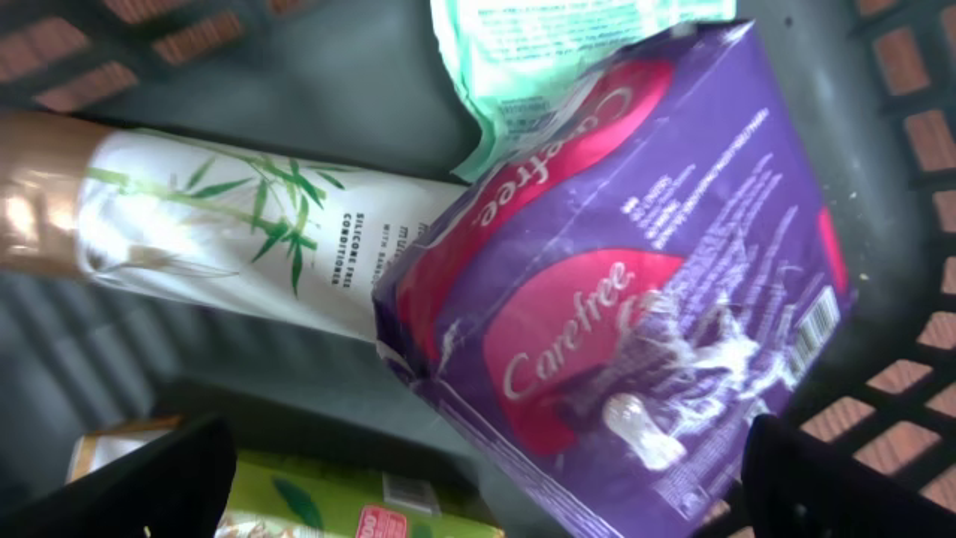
**In top-left-origin pixel coordinates, is the y of the purple packet seen at (x=613, y=305) minus the y of the pale green packet seen at (x=519, y=45) negative or positive?**
Positive

**Picture a shutter sliding up over the image from the bottom. Which gets covered first: the purple packet seen at (x=613, y=305) or the pale green packet seen at (x=519, y=45)?**
The purple packet

